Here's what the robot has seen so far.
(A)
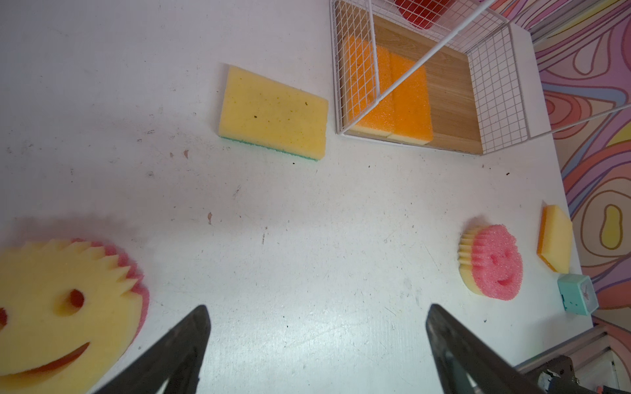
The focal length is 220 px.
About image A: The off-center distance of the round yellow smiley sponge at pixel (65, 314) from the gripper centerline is 164 millimeters left.
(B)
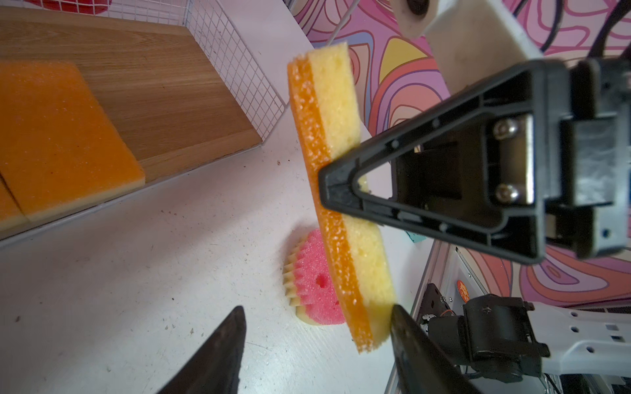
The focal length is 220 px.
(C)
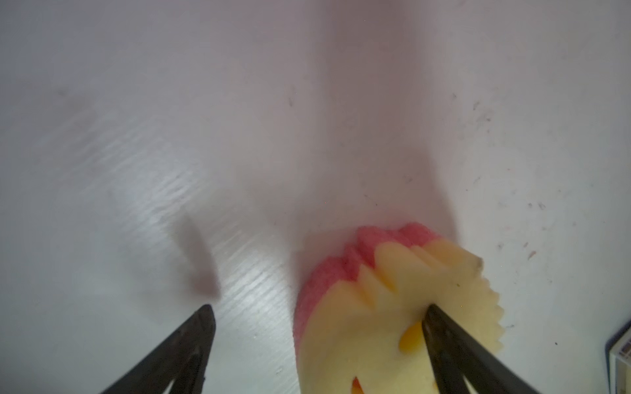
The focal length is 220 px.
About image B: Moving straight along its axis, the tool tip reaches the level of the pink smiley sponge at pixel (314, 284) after 117 millimeters.
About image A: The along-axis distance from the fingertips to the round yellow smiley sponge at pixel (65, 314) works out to 36 millimeters.
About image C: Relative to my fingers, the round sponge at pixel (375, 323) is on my right.
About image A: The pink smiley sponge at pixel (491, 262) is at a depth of 323 millimeters.
